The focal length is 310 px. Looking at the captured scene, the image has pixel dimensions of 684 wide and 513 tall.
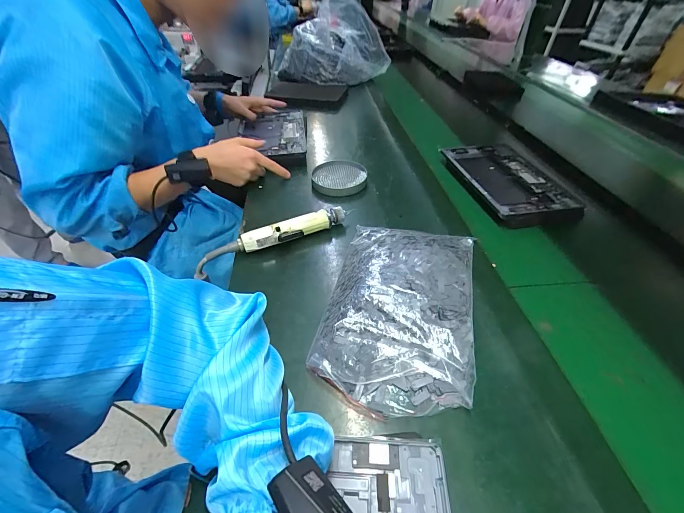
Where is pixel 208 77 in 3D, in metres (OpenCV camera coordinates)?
(-0.444, -0.596, 1.020)

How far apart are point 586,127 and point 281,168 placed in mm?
1332

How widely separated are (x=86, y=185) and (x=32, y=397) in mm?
402

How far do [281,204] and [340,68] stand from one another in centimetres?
72.3

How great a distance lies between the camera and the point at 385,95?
1033 millimetres

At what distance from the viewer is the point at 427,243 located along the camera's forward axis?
18.30 inches

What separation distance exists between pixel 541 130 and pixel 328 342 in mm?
1521

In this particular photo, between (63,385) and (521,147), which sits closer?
(63,385)

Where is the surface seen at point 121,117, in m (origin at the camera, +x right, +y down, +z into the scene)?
(-0.326, -0.205, 0.453)

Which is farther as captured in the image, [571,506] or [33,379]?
[571,506]

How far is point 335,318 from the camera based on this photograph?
0.375 meters

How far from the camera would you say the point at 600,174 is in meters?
1.279

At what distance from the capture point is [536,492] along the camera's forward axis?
0.267m

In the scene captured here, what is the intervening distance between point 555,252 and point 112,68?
720mm

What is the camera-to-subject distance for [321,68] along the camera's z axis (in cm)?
105.6

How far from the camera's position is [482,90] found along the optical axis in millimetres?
1314

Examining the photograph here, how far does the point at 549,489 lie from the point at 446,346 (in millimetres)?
143

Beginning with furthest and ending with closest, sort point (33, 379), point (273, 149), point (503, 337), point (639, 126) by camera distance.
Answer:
point (639, 126)
point (273, 149)
point (503, 337)
point (33, 379)

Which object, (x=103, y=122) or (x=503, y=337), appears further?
(x=103, y=122)

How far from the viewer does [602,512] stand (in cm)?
25.3

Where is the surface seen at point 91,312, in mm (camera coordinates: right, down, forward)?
(-160, 36, 196)

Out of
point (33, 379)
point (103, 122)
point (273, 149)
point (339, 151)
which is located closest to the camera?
point (33, 379)

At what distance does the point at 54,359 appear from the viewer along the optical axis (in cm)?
18.1
